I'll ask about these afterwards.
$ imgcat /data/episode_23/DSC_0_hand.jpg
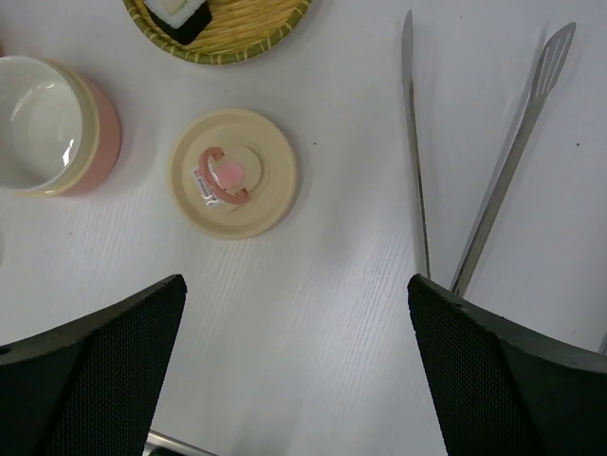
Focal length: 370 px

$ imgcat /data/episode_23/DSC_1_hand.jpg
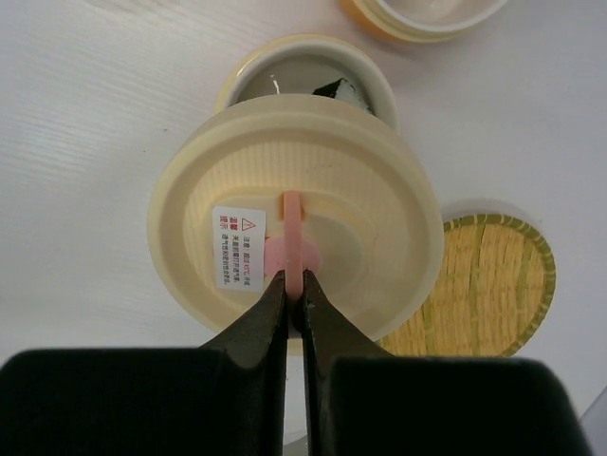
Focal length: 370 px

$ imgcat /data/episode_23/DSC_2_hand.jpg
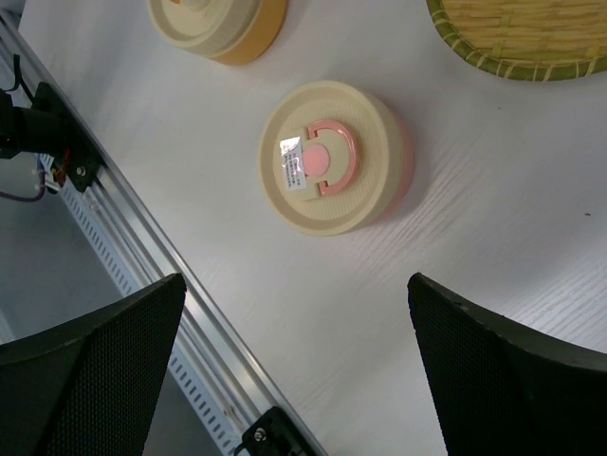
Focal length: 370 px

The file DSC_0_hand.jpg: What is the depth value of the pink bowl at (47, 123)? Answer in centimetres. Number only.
34.0
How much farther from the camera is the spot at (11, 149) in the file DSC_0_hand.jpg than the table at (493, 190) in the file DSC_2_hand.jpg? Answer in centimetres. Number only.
5.7
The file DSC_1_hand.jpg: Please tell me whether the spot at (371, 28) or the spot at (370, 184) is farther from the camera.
spot at (371, 28)
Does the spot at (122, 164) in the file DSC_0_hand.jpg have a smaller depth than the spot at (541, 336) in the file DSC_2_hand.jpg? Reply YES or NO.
NO
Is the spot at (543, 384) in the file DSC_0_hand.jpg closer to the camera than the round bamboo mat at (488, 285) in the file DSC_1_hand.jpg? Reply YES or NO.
YES
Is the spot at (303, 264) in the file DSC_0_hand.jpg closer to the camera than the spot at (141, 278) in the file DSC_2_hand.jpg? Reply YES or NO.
YES
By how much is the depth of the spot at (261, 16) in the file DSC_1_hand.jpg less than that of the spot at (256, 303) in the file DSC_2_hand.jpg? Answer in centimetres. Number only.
16.9
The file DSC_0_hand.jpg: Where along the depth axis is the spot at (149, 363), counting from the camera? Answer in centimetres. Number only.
11.4
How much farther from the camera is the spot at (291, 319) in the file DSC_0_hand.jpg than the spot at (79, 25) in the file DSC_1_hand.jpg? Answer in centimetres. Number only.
12.5
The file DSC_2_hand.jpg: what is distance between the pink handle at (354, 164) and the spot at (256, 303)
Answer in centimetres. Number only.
20.8
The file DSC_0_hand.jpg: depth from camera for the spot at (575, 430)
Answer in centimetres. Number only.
6.1
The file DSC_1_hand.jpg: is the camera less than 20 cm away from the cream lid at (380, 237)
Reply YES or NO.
YES
